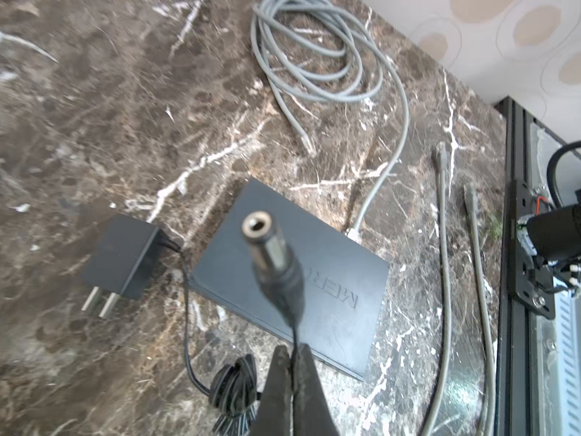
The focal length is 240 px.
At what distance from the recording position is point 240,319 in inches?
8.10

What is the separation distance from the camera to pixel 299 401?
66mm

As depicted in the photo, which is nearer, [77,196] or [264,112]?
[77,196]

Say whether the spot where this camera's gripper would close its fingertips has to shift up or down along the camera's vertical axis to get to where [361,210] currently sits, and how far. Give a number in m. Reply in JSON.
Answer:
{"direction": "up", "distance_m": 0.058}

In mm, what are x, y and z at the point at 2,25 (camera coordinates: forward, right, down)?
(221, -261, -163)

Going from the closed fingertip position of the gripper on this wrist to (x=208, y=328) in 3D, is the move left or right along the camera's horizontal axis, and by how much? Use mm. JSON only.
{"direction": "left", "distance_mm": 65}

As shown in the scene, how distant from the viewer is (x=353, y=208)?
0.283m

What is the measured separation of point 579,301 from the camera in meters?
0.355

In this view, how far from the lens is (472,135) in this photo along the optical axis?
41.2 centimetres

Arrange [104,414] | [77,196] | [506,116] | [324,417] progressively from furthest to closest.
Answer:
[506,116]
[77,196]
[104,414]
[324,417]

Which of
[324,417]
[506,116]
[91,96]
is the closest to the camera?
[324,417]

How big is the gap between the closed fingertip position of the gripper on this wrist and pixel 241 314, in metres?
0.098

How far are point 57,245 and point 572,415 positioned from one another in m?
0.549

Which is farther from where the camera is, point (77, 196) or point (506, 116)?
point (506, 116)

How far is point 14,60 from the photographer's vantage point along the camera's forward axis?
8.48 inches

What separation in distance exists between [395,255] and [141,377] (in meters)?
0.258

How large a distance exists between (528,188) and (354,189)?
33.5cm

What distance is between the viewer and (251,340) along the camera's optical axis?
20.4 cm

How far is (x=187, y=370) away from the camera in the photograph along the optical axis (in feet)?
0.588

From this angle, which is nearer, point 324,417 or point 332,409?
point 324,417

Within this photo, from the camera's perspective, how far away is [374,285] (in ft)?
0.755

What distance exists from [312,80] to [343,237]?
8.35 inches

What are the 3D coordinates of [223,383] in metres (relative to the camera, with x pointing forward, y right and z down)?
(0.109, -0.030, 0.068)

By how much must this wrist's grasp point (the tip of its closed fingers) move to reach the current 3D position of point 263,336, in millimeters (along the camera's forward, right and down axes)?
(113, -22, 43)

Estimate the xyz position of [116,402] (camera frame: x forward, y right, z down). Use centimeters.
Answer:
(16.5, -11.7, 11.6)

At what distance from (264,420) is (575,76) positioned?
2.353 feet

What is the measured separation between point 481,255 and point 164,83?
17.01 inches
